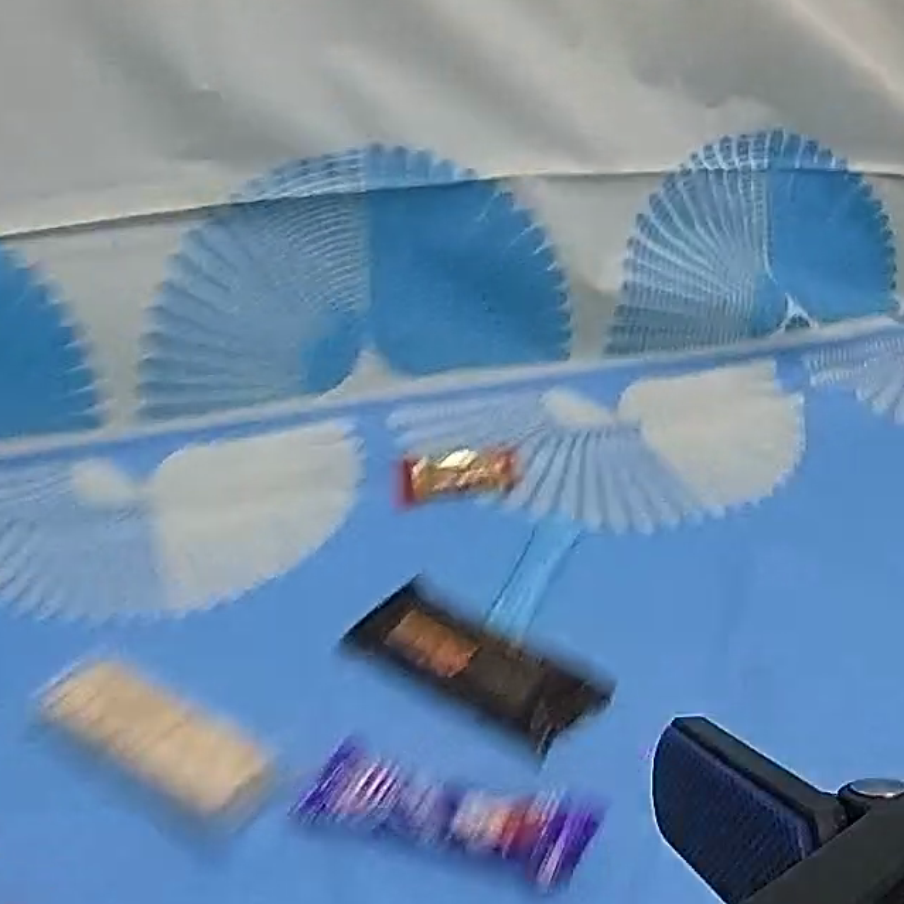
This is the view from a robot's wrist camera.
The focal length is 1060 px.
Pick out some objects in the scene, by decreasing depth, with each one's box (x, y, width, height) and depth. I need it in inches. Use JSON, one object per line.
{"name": "light blue strip", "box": [485, 516, 99, 121], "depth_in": 21.1}
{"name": "dark brown chocolate bar", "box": [344, 581, 267, 173], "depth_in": 17.8}
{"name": "beige snack bar", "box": [38, 661, 235, 158], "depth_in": 16.4}
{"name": "purple candy bar", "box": [293, 740, 308, 150], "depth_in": 14.8}

